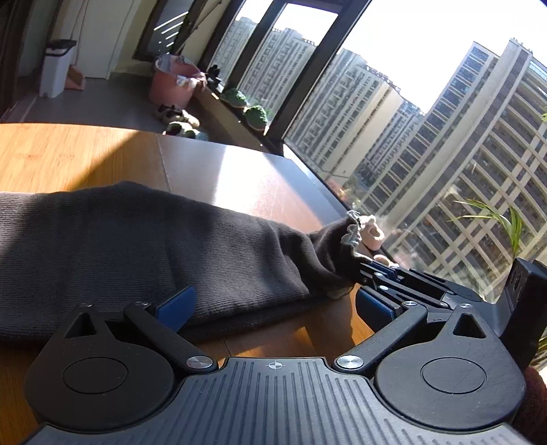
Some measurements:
- How far back from the lens is the dark grey knit garment seen at (143,246)?
- approx. 16.3 cm
- What is the depth value of the wooden table seen at (68,157)?
- approx. 20.3 cm
- How much farther from the camera is the spot at pixel (273,143) than the spot at pixel (247,337)?
- approx. 125.0 cm
- Which is further into the scene, the spot at pixel (267,257) or the spot at pixel (374,198)?
- the spot at pixel (374,198)
- Please estimate how far the wooden table seen at (68,157) lies from the dark grey knit garment seen at (143,246).
- approx. 16.3 cm
- For the spot at pixel (260,329) and the spot at pixel (93,86), whose distance to the camera is larger?
- the spot at pixel (93,86)
